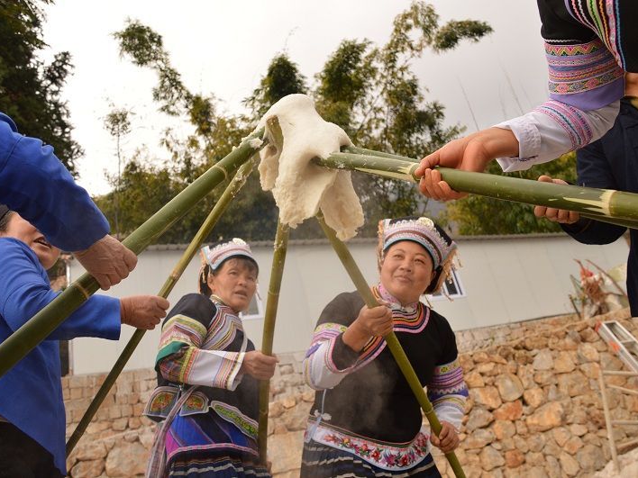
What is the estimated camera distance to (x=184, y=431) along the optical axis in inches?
92.0

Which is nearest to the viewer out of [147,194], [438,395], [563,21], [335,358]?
[563,21]

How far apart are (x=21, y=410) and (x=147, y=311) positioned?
567 millimetres

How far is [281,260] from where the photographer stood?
104 inches

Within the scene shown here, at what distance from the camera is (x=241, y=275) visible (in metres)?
2.93

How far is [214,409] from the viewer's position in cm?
245

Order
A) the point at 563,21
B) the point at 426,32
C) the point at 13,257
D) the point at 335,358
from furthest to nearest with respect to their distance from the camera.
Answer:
the point at 426,32
the point at 335,358
the point at 13,257
the point at 563,21

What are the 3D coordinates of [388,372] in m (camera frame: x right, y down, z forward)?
(0.34, 0.65, 2.60)

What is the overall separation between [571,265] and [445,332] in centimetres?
1216

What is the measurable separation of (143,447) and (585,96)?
15.9 ft

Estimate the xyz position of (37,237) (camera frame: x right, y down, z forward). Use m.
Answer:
(-1.17, -0.01, 2.20)

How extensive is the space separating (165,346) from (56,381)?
1.60ft

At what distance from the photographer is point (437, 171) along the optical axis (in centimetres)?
151

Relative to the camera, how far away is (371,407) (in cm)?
252

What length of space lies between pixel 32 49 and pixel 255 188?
5398 millimetres

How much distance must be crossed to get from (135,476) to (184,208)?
12.5 ft

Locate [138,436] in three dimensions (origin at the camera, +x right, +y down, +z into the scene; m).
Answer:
(-1.71, 1.87, 5.02)

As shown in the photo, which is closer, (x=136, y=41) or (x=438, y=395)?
(x=438, y=395)

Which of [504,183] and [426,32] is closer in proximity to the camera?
[504,183]

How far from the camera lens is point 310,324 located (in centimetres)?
824

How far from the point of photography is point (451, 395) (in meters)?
2.82

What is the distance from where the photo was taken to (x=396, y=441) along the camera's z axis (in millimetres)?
2403

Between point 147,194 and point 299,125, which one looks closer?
point 299,125
